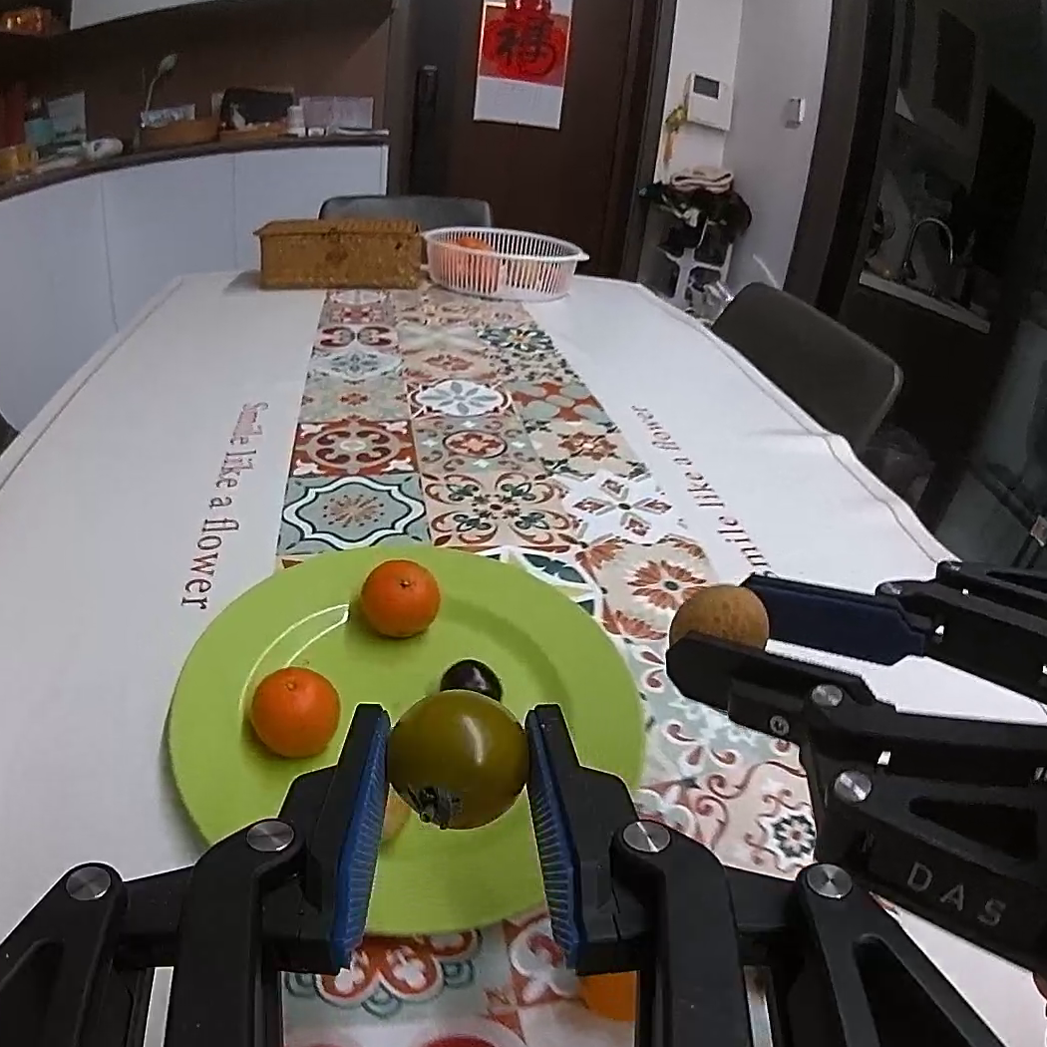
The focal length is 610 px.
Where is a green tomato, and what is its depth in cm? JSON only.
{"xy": [460, 757], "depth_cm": 10.8}
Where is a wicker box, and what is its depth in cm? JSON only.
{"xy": [340, 253], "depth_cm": 83.9}
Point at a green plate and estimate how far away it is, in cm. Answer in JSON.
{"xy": [564, 667], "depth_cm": 30.3}
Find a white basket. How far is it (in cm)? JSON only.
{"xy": [505, 261], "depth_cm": 82.8}
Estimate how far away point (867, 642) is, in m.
0.135
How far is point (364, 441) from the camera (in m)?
0.493
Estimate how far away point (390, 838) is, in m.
0.230
